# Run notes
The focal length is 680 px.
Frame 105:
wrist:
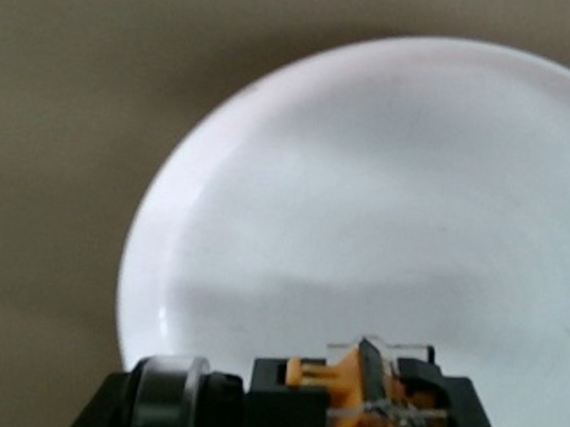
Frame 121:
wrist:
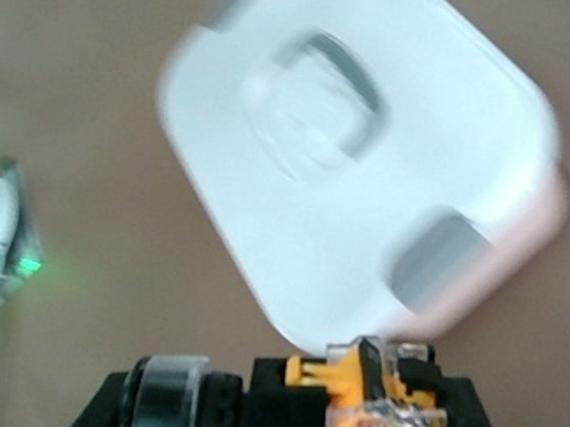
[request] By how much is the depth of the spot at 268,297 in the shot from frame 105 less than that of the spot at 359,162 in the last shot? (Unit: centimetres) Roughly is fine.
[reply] 23 centimeters
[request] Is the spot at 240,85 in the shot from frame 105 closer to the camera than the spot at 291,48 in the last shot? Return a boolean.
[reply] True
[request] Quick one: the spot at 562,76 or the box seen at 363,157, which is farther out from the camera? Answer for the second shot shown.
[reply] The spot at 562,76
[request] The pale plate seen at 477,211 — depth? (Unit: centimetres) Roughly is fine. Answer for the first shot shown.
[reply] 21 centimeters
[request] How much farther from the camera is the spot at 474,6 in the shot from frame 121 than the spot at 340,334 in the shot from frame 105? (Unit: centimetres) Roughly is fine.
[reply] 39 centimeters
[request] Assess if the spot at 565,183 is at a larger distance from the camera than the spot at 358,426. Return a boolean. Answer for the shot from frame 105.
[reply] True
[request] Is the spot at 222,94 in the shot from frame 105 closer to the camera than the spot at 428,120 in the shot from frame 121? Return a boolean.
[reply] True
